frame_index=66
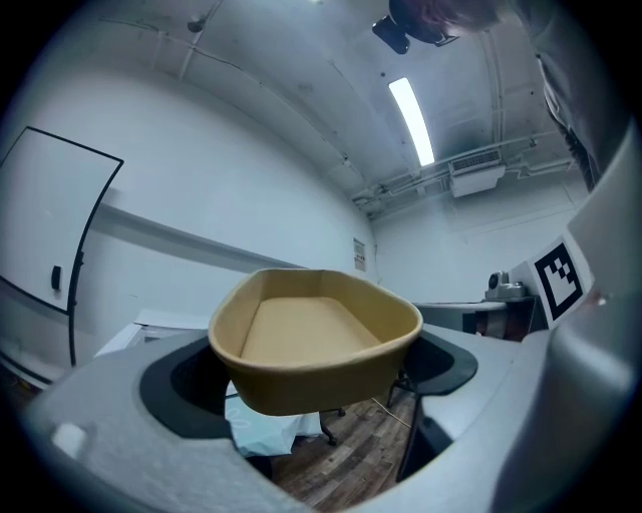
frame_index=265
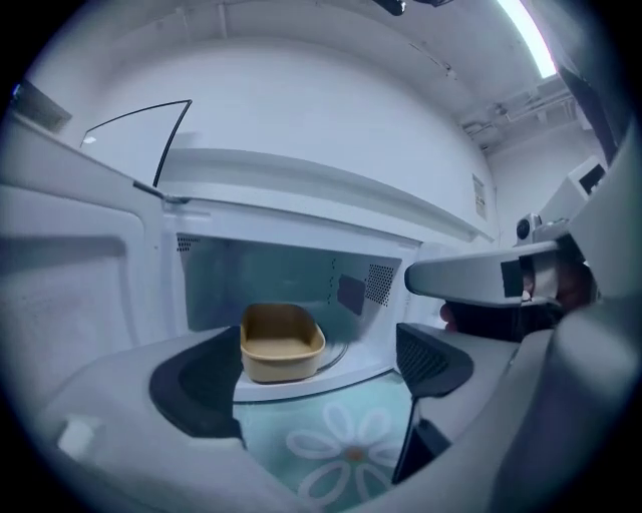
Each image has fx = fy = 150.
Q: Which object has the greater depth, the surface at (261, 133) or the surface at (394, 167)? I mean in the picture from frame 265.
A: the surface at (394, 167)
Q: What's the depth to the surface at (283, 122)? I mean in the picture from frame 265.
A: 0.74 m
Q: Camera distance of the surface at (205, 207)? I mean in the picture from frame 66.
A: 0.94 m
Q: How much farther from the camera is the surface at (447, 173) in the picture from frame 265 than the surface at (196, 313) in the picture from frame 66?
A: 0.27 m
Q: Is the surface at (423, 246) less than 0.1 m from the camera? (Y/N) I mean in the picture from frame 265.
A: N
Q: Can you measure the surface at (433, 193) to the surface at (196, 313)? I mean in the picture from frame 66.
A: 3.96 m
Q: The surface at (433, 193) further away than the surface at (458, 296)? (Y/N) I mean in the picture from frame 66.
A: Y
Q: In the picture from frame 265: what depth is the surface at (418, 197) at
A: 1.03 m
